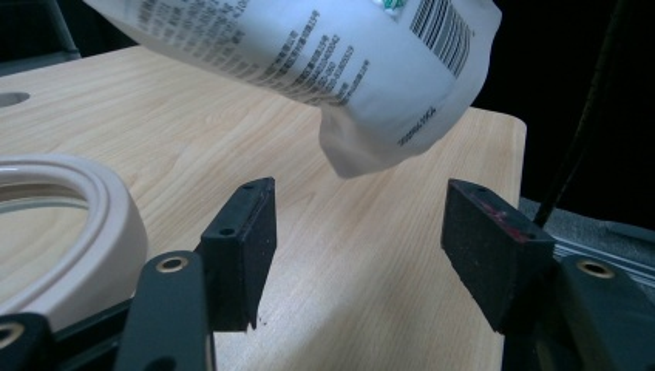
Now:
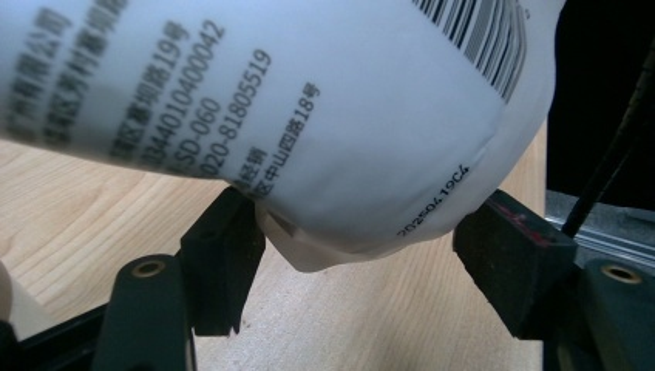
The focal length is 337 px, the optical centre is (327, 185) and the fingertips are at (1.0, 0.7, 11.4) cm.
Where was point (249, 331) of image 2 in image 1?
[265, 327]
